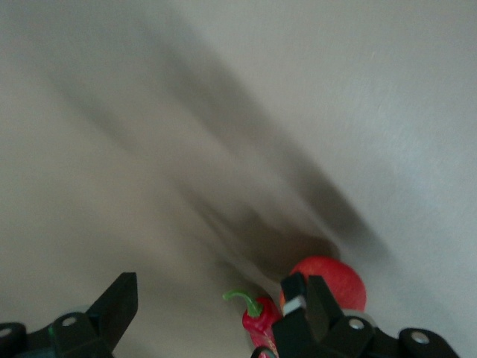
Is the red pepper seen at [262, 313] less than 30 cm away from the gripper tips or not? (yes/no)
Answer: yes
